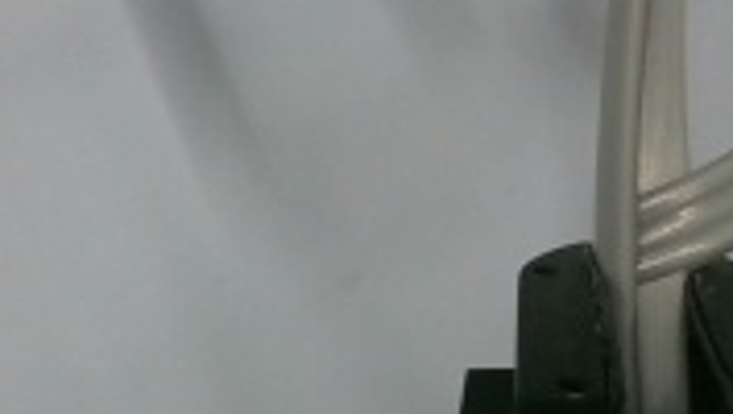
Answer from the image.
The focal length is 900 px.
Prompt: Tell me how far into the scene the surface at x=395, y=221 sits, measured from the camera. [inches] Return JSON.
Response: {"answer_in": 5.8}

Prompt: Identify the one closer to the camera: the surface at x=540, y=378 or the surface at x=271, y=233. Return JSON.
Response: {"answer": "surface at x=540, y=378"}

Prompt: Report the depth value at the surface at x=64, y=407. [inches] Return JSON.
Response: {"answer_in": 6.3}

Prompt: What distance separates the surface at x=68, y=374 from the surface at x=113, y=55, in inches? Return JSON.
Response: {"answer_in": 2.2}

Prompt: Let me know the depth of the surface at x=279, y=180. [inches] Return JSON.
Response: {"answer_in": 6.2}

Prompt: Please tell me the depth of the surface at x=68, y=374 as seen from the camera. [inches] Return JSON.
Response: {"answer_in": 6.4}

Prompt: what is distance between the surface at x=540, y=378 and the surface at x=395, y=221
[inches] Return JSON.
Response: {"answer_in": 2.9}

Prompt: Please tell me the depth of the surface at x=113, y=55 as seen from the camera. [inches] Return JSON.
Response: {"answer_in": 6.9}

